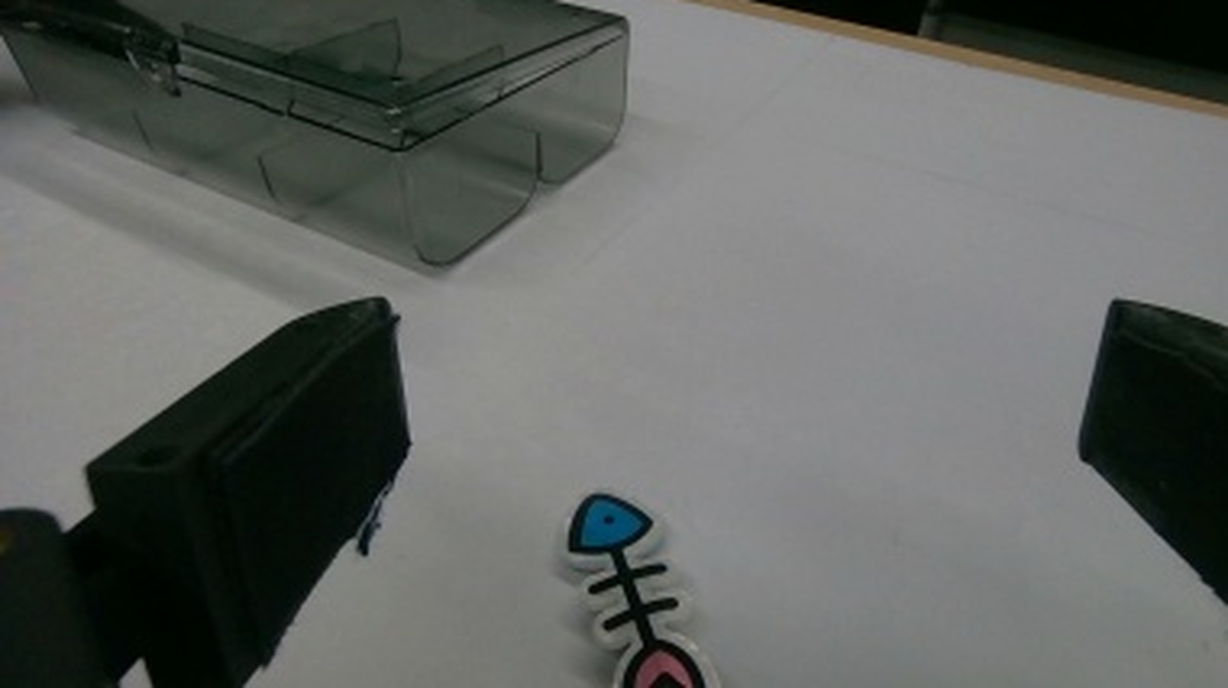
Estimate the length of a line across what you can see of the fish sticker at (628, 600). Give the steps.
Real size ≈ 1.4 cm
Edges: (598, 612), (670, 584)
Size in the image = √((670 - 598)² + (612 - 584)²) = 77 px
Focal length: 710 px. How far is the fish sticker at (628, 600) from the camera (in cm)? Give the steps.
Depth = focal length · real size / size in the image = 710 · 1.4 / 77 = 12.9 cm
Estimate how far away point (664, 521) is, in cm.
14.9
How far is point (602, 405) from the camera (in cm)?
17.7
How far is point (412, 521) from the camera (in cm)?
14.7
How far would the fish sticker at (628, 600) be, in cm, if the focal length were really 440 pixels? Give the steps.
Depth = focal length · real size / size in the image = 440 · 1.4 / 77 = 8.0 cm
